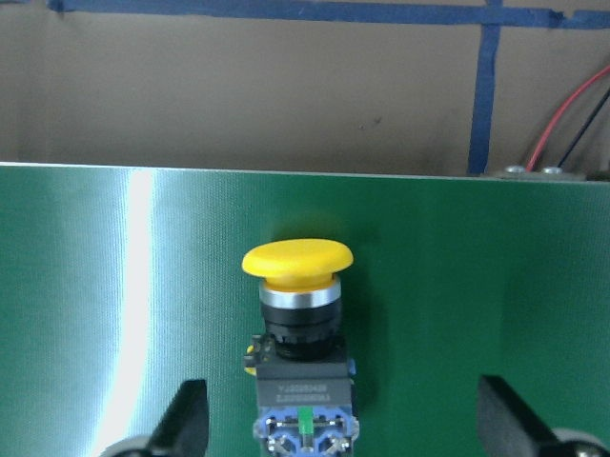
Input: What does the yellow button at pixel (293, 266) measure lengthwise? Answer in a sentence.
Output: Along its longest axis, the yellow button at pixel (293, 266) measures 3.9 cm.
Input: I want to know how far the yellow button at pixel (293, 266) is from the camera. Answer in a sentence.
Output: Seen from the camera, the yellow button at pixel (293, 266) lies at a depth of 15.2 cm.
